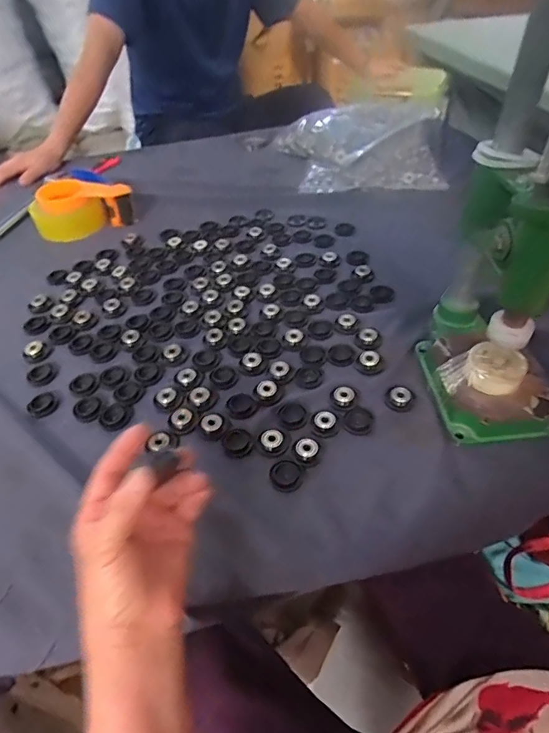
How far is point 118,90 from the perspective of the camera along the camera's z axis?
2129mm

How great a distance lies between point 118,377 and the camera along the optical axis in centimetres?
54.7

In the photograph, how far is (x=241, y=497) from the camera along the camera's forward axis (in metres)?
0.428

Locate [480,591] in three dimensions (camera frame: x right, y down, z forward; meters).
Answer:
(0.215, 0.235, 0.482)

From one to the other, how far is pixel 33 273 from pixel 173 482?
534 mm

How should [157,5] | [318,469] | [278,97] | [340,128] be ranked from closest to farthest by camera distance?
1. [318,469]
2. [340,128]
3. [157,5]
4. [278,97]

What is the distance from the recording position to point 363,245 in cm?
73.8

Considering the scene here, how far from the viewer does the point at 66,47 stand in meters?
2.111

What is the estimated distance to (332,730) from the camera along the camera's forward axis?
1.393 ft

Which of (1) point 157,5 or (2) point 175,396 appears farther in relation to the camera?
(1) point 157,5

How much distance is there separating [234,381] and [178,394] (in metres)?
0.064

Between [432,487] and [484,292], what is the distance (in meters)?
0.277

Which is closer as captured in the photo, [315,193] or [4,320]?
[4,320]

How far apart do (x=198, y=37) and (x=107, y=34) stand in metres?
0.328

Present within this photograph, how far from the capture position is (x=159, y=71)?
1.247 metres

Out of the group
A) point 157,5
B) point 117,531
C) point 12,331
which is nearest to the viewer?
point 117,531

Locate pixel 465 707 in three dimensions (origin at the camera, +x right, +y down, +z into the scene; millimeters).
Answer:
(128, 228, 309)

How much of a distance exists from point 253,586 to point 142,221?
2.054 feet

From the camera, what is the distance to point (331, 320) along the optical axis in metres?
0.601

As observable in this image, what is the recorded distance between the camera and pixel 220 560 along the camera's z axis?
0.397 m

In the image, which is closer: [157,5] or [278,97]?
[157,5]

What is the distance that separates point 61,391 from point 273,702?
1.269 ft

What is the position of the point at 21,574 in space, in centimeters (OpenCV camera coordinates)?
(-21.7, 17.8, 39.5)
